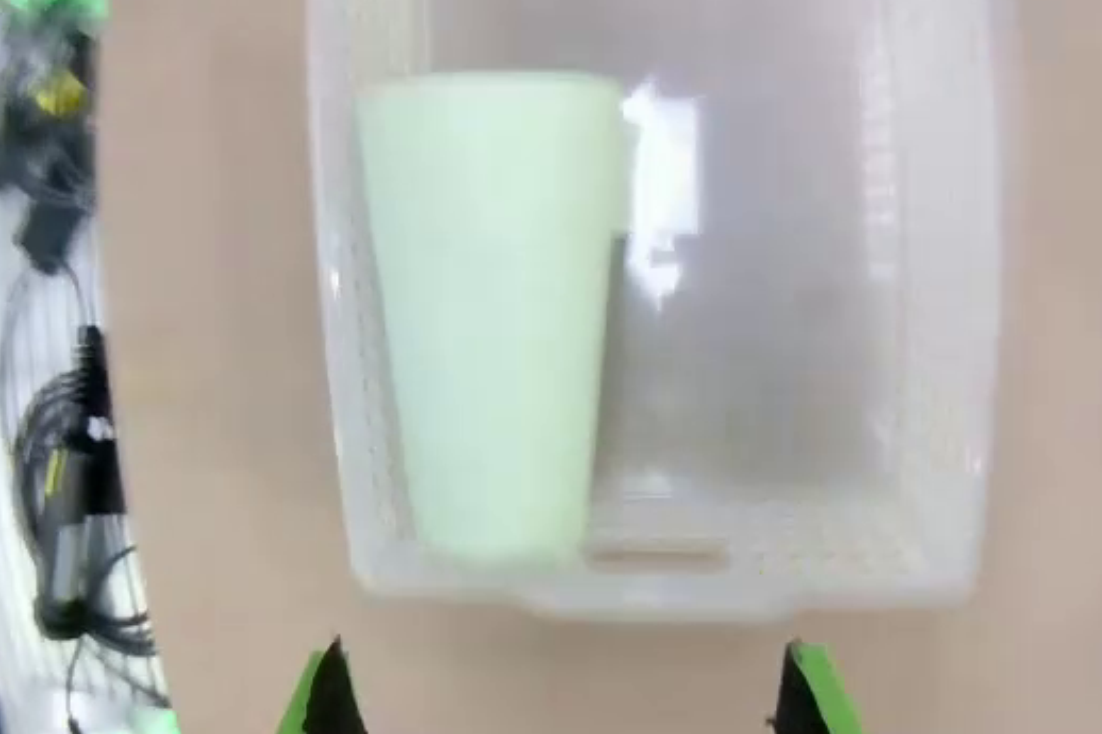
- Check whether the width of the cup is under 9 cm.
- Yes
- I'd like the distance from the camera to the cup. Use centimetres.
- 21.7 cm, roughly.
